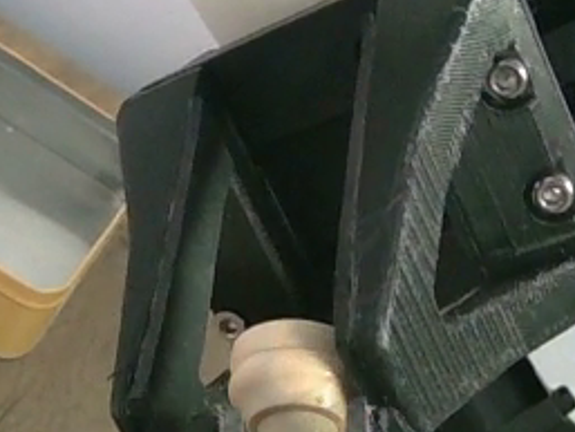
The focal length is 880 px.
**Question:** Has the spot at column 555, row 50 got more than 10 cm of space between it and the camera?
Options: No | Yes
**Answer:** Yes

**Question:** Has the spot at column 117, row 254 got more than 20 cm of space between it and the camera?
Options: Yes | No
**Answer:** Yes

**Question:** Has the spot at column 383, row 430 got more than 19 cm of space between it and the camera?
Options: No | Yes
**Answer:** No

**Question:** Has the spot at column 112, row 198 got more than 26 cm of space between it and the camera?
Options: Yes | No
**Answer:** Yes

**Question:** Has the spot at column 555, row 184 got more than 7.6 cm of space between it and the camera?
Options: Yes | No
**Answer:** Yes

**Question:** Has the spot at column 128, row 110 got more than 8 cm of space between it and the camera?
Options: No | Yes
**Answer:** Yes

